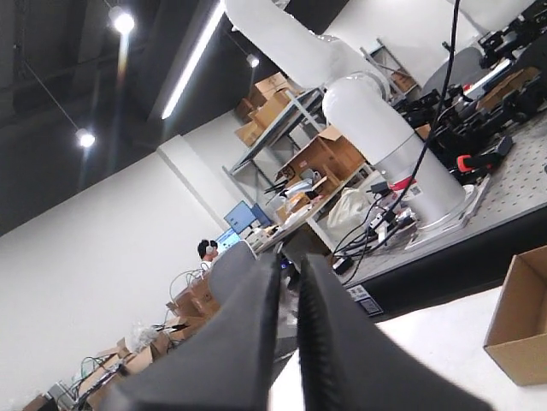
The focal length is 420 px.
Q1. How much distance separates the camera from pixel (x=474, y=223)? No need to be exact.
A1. That's 64 centimetres.

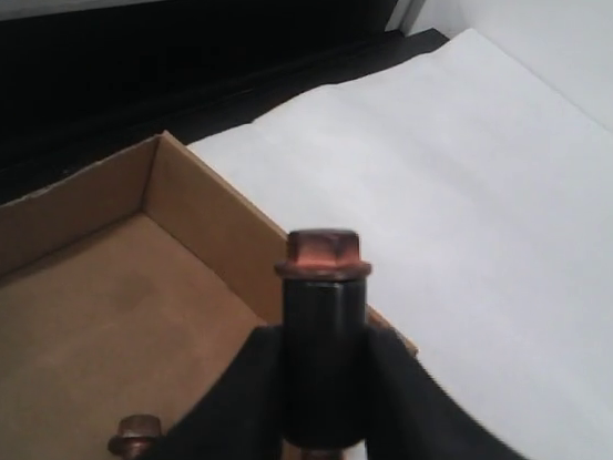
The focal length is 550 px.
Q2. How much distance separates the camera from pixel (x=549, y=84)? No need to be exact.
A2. That's 59 centimetres.

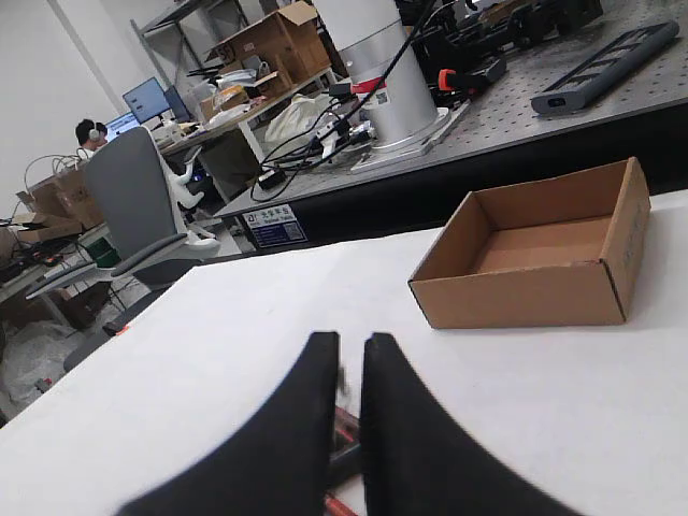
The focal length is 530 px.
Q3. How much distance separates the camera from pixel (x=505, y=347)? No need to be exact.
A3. That's 38 centimetres.

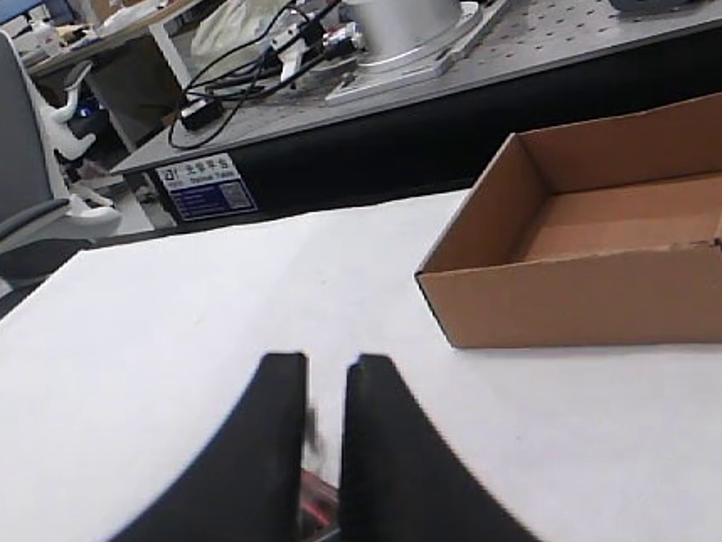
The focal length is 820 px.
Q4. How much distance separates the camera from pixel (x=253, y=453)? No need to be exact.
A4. That's 10 centimetres.

